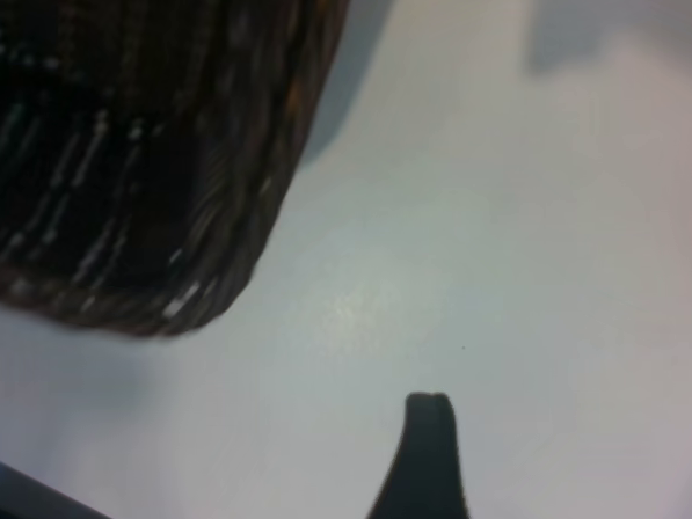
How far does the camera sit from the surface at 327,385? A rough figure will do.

19 cm, roughly.

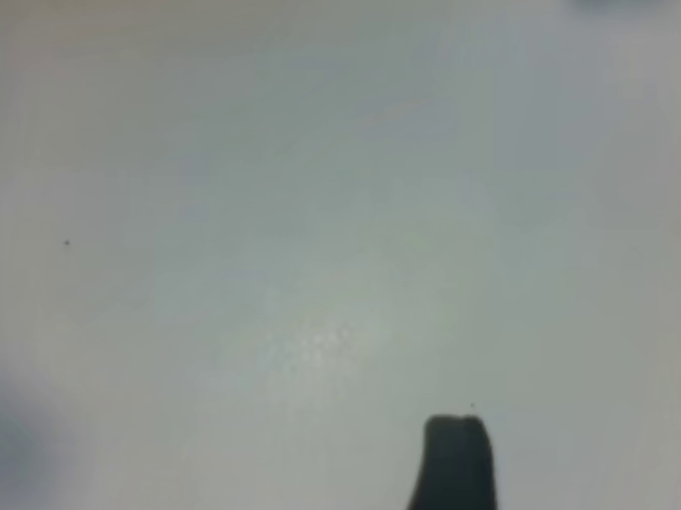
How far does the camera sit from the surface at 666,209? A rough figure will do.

17 cm, roughly.

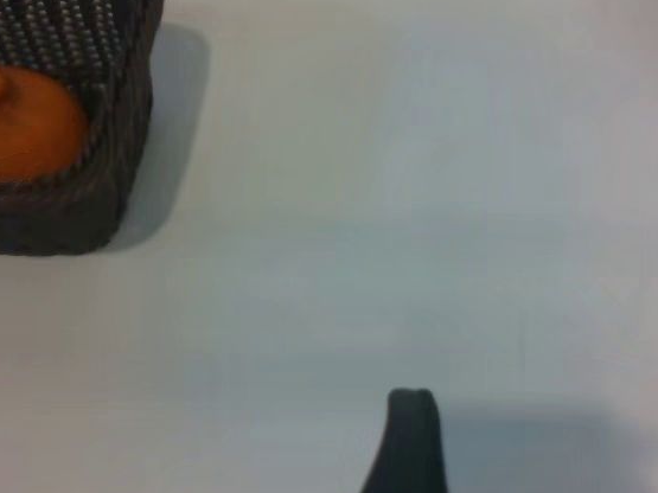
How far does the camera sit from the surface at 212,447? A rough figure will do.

30 cm, roughly.

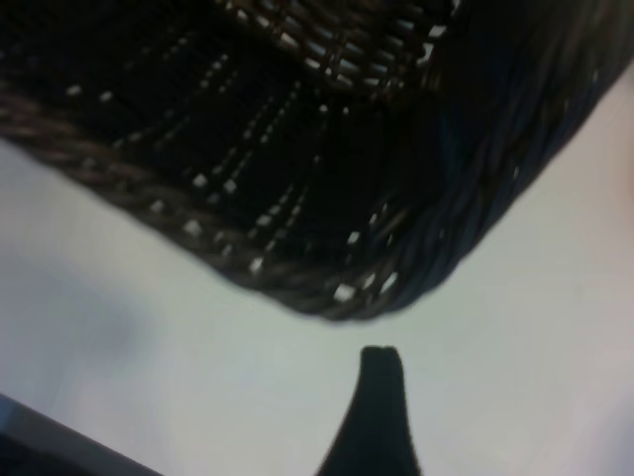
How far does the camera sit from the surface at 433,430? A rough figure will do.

19 cm, roughly.

